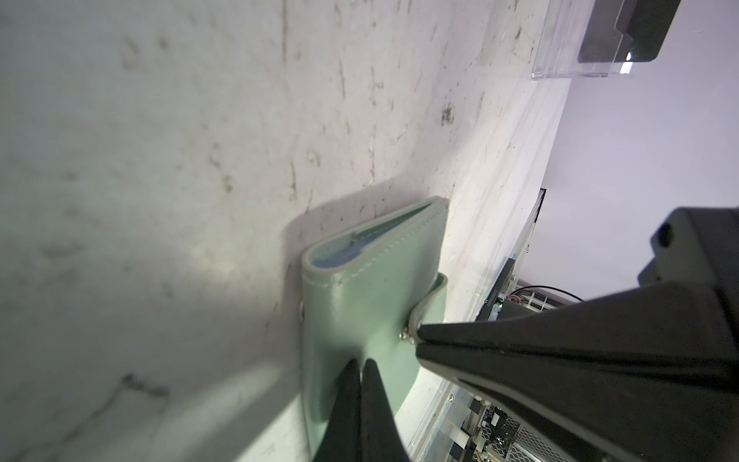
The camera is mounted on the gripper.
Does the point at (655, 136) lie farther from the camera than the tabletop at (160, 160)? (yes/no)
yes
Does the point at (511, 29) lie farther from the camera than the point at (447, 42)? (yes/no)
yes
Does the point at (172, 134) lie farther from the camera than the point at (513, 364)? (yes/no)
no
Does the point at (382, 48) lie farther from the camera than the point at (479, 60)? (yes/no)
no
Estimate the real-world distance between the point at (479, 60) and the tabletop at (160, 160).
4.8 inches
how far is it the point at (655, 136) to the point at (172, 134)
25.4 inches
